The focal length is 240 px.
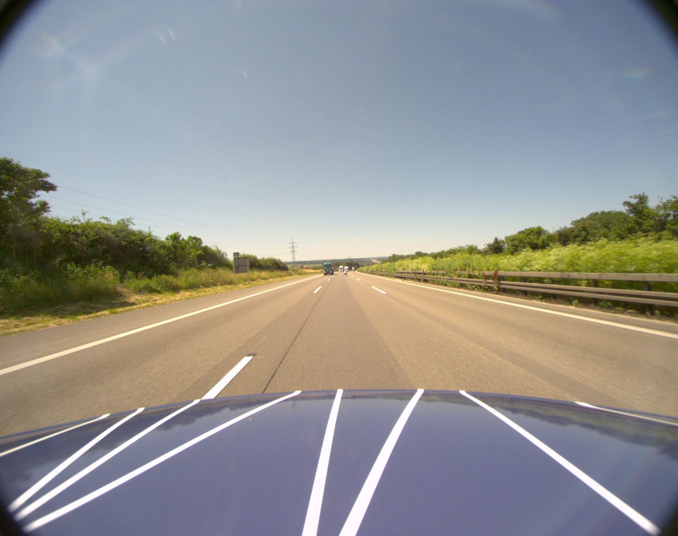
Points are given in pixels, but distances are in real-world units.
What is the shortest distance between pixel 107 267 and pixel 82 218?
11.0 ft

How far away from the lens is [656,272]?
5838 mm

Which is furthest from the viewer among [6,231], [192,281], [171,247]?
[171,247]

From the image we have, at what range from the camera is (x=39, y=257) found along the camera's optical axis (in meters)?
13.1

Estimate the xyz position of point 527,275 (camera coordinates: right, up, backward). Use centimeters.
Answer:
(795, -20, -1013)

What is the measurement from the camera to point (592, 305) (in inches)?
304

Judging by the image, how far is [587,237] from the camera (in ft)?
104

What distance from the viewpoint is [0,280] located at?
10216 millimetres

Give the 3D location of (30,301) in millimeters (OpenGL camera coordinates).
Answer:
(-12834, -1293, -9876)

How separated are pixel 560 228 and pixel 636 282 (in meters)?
39.9

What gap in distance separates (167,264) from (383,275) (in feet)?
106

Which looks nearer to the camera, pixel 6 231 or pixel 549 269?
pixel 549 269

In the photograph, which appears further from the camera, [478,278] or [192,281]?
[192,281]

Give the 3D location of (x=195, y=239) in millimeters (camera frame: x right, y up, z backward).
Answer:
(-17224, 3650, -28339)

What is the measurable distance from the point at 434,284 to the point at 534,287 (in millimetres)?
8885

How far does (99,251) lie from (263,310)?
47.9 feet

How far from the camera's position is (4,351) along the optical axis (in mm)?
5697

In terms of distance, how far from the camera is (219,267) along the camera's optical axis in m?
29.4

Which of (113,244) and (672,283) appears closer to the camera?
(672,283)

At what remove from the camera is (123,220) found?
18.2 m

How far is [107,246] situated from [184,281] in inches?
206

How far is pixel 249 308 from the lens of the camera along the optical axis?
10959 millimetres

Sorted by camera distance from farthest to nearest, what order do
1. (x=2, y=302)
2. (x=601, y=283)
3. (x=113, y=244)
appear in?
(x=113, y=244), (x=2, y=302), (x=601, y=283)
